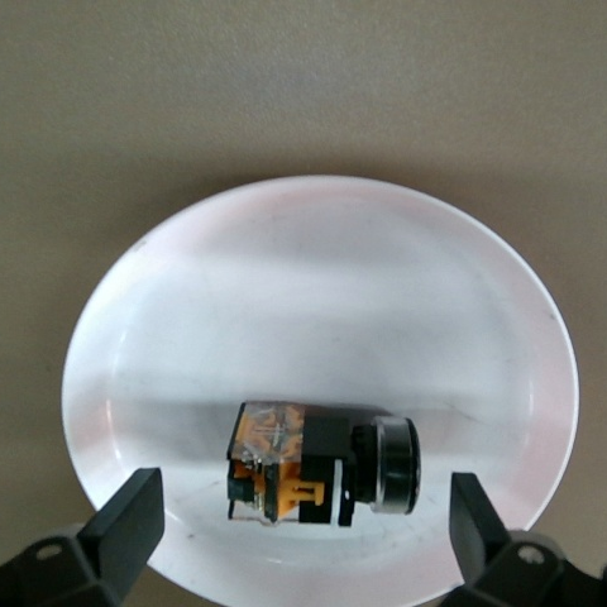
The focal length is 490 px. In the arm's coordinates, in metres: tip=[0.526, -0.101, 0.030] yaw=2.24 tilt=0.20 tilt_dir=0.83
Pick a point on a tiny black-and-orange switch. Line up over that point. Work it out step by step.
Tiny black-and-orange switch: at (315, 462)
Spot straight below the gripper: (311, 481)
Gap right in the picture ≈ 0.001 m
Gap up in the picture ≈ 0.007 m
Picture right, in the arm's axes = (cos(yaw), sin(yaw)) = (cos(2.24), sin(2.24)) = (-0.620, 0.784)
Picture up, in the arm's axes = (-sin(yaw), cos(yaw)) = (-0.784, -0.620)
Move = gap right · picture right + gap up · picture up = 0.001 · (-0.620, 0.784) + 0.007 · (-0.784, -0.620) = (-0.006, -0.004) m
Target = tip + move = (0.526, -0.101) + (-0.006, -0.004) = (0.520, -0.105) m
Distance to move = √((-0.006)² + (-0.004)²) = 0.007 m
Lined up before moving (within 0.02 m)? 0.007 < 0.02, so yes
